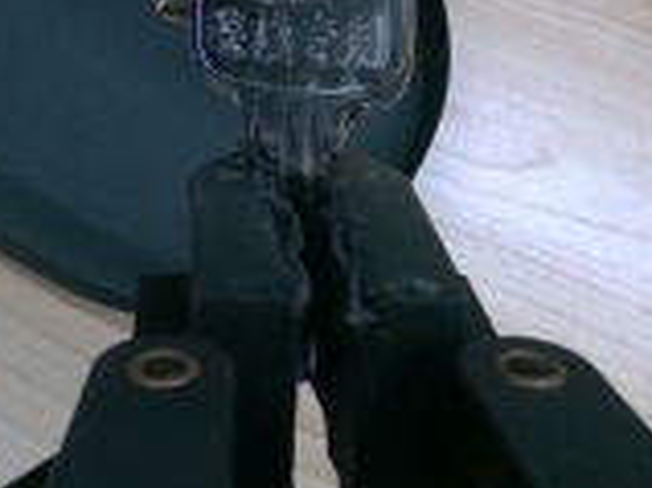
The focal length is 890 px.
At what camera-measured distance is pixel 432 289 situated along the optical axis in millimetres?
85

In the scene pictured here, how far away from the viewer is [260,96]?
10.4 cm

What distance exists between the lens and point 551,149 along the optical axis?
11.49 inches

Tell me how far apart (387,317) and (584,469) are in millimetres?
22

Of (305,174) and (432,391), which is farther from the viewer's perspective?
(305,174)

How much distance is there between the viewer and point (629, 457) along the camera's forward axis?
0.07 metres

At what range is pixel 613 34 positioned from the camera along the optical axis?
29.3 centimetres

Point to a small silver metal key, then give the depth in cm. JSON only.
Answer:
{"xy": [297, 30], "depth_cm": 10.0}

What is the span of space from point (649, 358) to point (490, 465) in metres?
0.24

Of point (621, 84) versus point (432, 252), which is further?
point (621, 84)

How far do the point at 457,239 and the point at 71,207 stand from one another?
0.12m

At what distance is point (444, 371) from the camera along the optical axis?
82 mm

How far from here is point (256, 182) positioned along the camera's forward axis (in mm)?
109

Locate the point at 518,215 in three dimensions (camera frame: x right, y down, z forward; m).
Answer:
(0.060, -0.010, 0.291)

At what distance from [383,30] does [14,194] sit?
0.20m

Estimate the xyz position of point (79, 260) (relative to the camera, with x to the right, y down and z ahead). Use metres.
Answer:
(-0.078, 0.005, 0.274)

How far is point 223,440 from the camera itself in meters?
0.07
